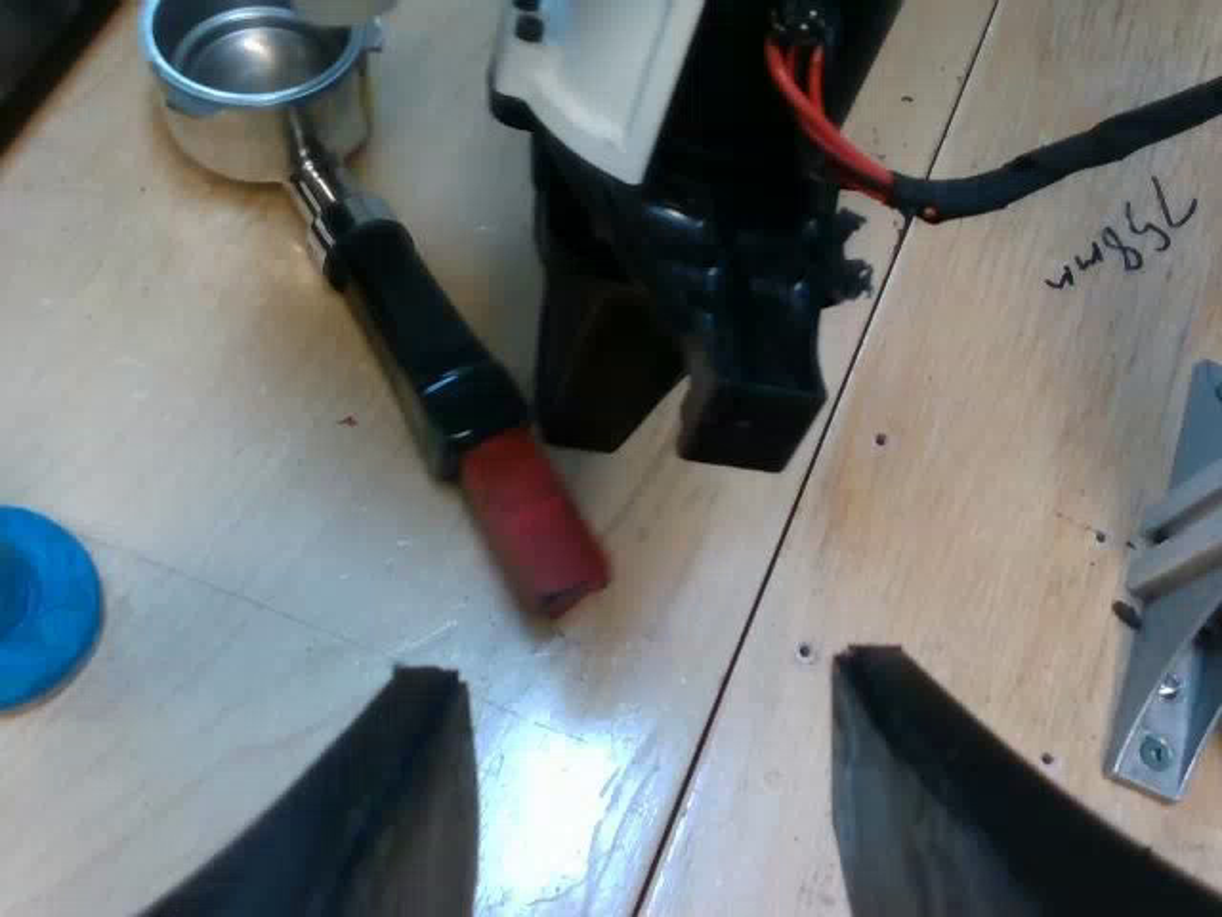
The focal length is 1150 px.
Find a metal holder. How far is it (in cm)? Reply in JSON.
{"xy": [382, 287], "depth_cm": 31.2}
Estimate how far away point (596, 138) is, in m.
0.20
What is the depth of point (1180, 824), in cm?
31.1
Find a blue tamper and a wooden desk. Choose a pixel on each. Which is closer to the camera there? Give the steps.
Blue tamper: at (35, 602), depth ~ 27.2 cm
Wooden desk: at (172, 402), depth ~ 31.6 cm
Compare the depths: 27.2 < 31.6
Closer to the camera: blue tamper
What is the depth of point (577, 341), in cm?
24.6
